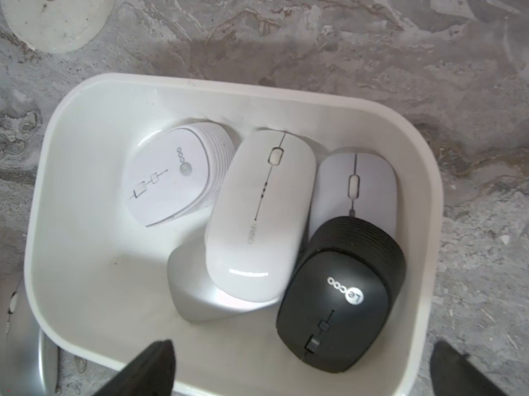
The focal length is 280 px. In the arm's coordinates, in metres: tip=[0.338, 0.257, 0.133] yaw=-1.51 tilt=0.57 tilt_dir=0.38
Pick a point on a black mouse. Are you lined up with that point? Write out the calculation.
Black mouse: at (340, 296)
Where the gripper would land: (326, 300)
Offset right in the picture ~ 0.008 m
Offset up in the picture ~ 0.003 m
Picture right, in the arm's axes = (cos(yaw), sin(yaw)) = (cos(-1.51), sin(-1.51)) = (0.061, -0.998)
Picture up, in the arm's axes = (-sin(yaw), cos(yaw)) = (0.998, 0.061)
Move = offset right * picture right + offset up * picture up = 0.008 * (0.061, -0.998) + 0.003 * (0.998, 0.061) = (0.003, -0.008) m
Goal = tip + move = (0.338, 0.257) + (0.003, -0.008) = (0.341, 0.249) m
Length of the move = sqrt(0.003**2 + (-0.008)**2) = 0.009 m
Lined up (within 0.02 m)? 0.009 < 0.02, so yes
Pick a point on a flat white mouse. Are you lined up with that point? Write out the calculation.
Flat white mouse: at (172, 173)
Where the gripper would land: (326, 300)
Offset right in the picture ~ -0.116 m
Offset up in the picture ~ 0.072 m
Picture right, in the arm's axes = (cos(yaw), sin(yaw)) = (cos(-1.51), sin(-1.51)) = (0.061, -0.998)
Picture up, in the arm's axes = (-sin(yaw), cos(yaw)) = (0.998, 0.061)
Move = offset right * picture right + offset up * picture up = -0.116 * (0.061, -0.998) + 0.072 * (0.998, 0.061) = (0.065, 0.120) m
Goal = tip + move = (0.338, 0.257) + (0.065, 0.120) = (0.403, 0.377) m
Length of the move = sqrt(0.065**2 + 0.120**2) = 0.136 m
Lined up (within 0.02 m)? 0.136 >= 0.02, so no
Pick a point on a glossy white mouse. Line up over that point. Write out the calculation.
Glossy white mouse: at (259, 217)
Where the gripper would land: (326, 300)
Offset right in the picture ~ -0.041 m
Offset up in the picture ~ 0.043 m
Picture right, in the arm's axes = (cos(yaw), sin(yaw)) = (cos(-1.51), sin(-1.51)) = (0.061, -0.998)
Picture up, in the arm's axes = (-sin(yaw), cos(yaw)) = (0.998, 0.061)
Move = offset right * picture right + offset up * picture up = -0.041 * (0.061, -0.998) + 0.043 * (0.998, 0.061) = (0.040, 0.044) m
Goal = tip + move = (0.338, 0.257) + (0.040, 0.044) = (0.378, 0.301) m
Length of the move = sqrt(0.040**2 + 0.044**2) = 0.059 m
Lined up to begin with (within 0.02 m)? 0.059 >= 0.02, so no
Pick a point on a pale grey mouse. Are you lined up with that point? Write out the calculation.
Pale grey mouse: at (354, 182)
Where the gripper would land: (326, 300)
Offset right in the picture ~ 0.015 m
Offset up in the picture ~ 0.065 m
Picture right, in the arm's axes = (cos(yaw), sin(yaw)) = (cos(-1.51), sin(-1.51)) = (0.061, -0.998)
Picture up, in the arm's axes = (-sin(yaw), cos(yaw)) = (0.998, 0.061)
Move = offset right * picture right + offset up * picture up = 0.015 * (0.061, -0.998) + 0.065 * (0.998, 0.061) = (0.066, -0.011) m
Goal = tip + move = (0.338, 0.257) + (0.066, -0.011) = (0.404, 0.246) m
Length of the move = sqrt(0.066**2 + (-0.011)**2) = 0.067 m
Lined up (within 0.02 m)? 0.067 >= 0.02, so no
